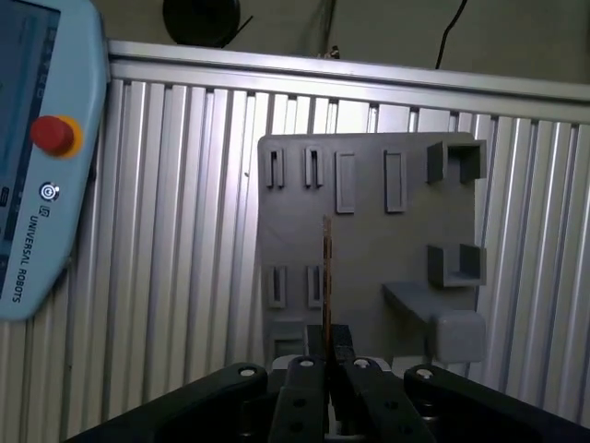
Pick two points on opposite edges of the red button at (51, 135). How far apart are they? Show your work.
True size ≈ 2.9 cm
Opposite edges: (41, 148), (63, 121)
Size in pixels = √((63 − 41)² + (148 − 121)²) = 35 px
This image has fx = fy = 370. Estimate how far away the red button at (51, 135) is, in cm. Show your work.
Distance from the camera = focal length × true size / size in pixels = 370 × 2.9 / 35 = 30.7 cm
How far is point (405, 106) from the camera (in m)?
0.351
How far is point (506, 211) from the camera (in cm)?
35.6
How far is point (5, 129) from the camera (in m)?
0.317
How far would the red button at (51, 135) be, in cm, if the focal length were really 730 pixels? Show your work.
Distance from the camera = focal length × true size / size in pixels = 730 × 2.9 / 35 = 60.5 cm
